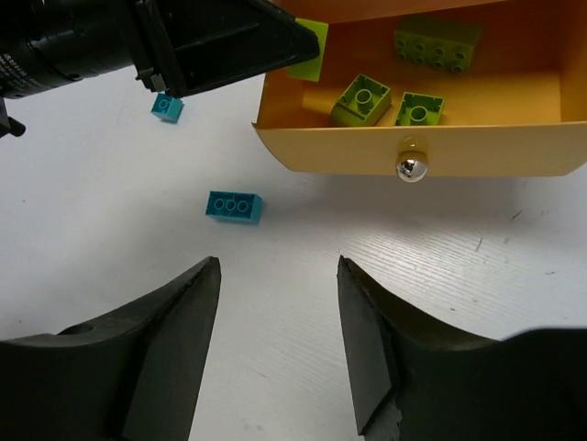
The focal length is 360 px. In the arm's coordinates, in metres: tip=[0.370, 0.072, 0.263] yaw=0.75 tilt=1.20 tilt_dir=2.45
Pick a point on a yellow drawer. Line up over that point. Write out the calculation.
Yellow drawer: pixel (543, 107)
Going straight down, the gripper lands at: (365, 306)
Error right in the picture ~ 0.156 m
Error up in the picture ~ 0.136 m
Picture right, in the arm's axes = (cos(yaw), sin(yaw)) = (cos(0.75), sin(0.75)) = (0.732, 0.682)
Picture up, in the arm's axes = (-sin(yaw), cos(yaw)) = (-0.682, 0.732)
Move = error right * picture right + error up * picture up = 0.156 * (0.732, 0.682) + 0.136 * (-0.682, 0.732) = (0.021, 0.206) m
Goal = tip + move = (0.370, 0.072) + (0.021, 0.206) = (0.391, 0.278) m
Distance to move = sqrt(0.021**2 + 0.206**2) = 0.207 m
Lined up before moving (within 0.02 m)? 0.207 >= 0.02, so no
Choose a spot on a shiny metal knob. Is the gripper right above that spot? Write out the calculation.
Shiny metal knob: pixel (410, 164)
Going straight down, the gripper lands at: (365, 306)
Error right in the picture ~ 0.057 m
Error up in the picture ~ 0.085 m
Picture right, in the arm's axes = (cos(yaw), sin(yaw)) = (cos(0.75), sin(0.75)) = (0.732, 0.682)
Picture up, in the arm's axes = (-sin(yaw), cos(yaw)) = (-0.682, 0.732)
Move = error right * picture right + error up * picture up = 0.057 * (0.732, 0.682) + 0.085 * (-0.682, 0.732) = (-0.016, 0.101) m
Goal = tip + move = (0.370, 0.072) + (-0.016, 0.101) = (0.354, 0.173) m
Distance to move = sqrt((-0.016)**2 + 0.101**2) = 0.102 m
Lined up (within 0.02 m)? 0.102 >= 0.02, so no
